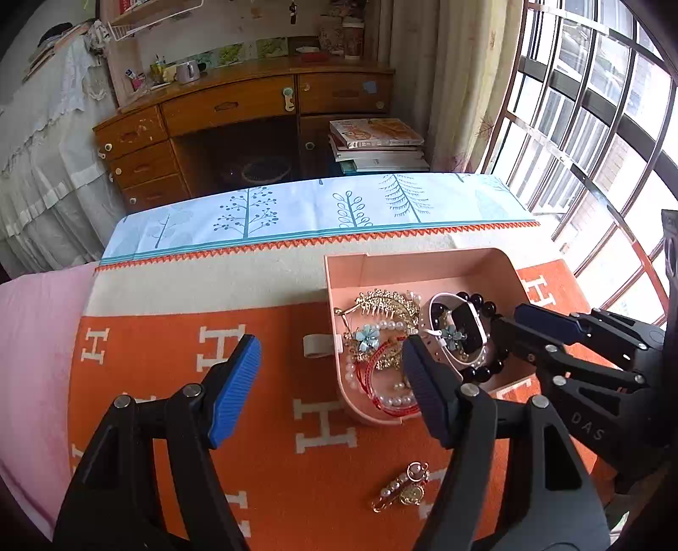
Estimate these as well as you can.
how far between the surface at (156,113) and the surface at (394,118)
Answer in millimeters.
955 millimeters
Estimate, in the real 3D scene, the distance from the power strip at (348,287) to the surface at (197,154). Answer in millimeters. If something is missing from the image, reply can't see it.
can't see it
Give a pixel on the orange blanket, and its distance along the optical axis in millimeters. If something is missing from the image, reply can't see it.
(170,339), 214 millimeters
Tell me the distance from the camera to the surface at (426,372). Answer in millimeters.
85 millimeters
